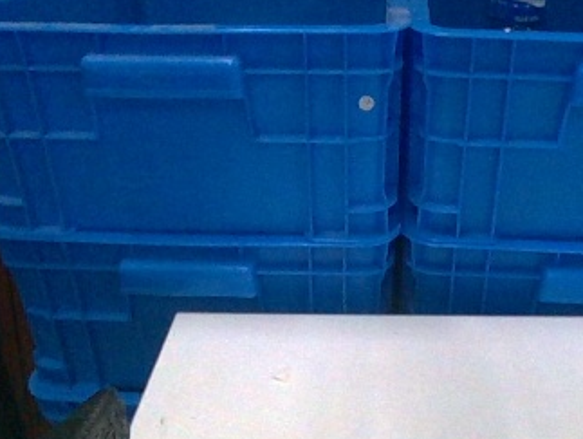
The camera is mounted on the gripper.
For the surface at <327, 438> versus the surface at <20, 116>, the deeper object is the surface at <20, 116>.
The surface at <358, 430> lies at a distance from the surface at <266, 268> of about 158 mm.
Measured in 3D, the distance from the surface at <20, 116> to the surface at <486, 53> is 314 mm.
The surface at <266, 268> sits 555 mm from the camera.
